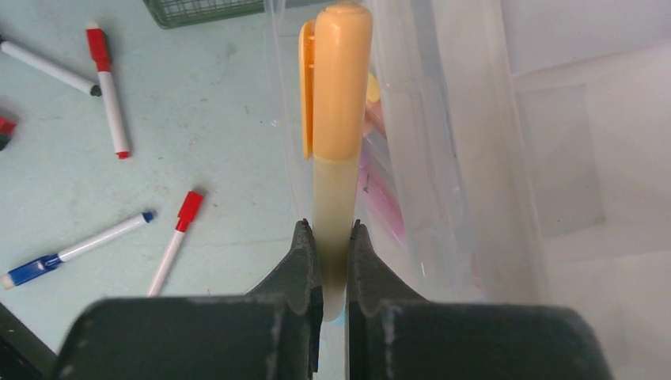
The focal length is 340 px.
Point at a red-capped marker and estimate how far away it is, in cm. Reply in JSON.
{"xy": [96, 36], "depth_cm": 27.0}
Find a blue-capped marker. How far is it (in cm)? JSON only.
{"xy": [47, 263], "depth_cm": 26.1}
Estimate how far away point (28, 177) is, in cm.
26.7
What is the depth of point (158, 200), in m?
0.289
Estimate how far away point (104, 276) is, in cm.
27.8
